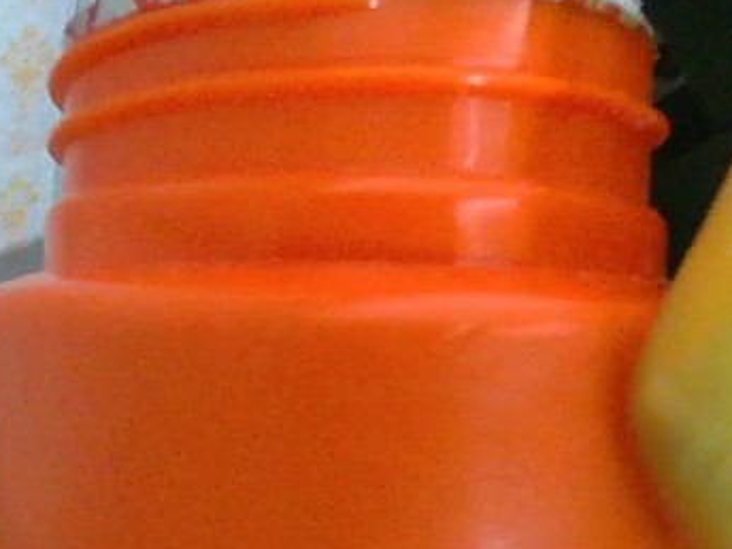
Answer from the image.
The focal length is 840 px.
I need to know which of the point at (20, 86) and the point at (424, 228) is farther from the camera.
The point at (20, 86)
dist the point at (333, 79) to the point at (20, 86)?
69.7 centimetres
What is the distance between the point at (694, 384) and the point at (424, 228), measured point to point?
1.9 centimetres
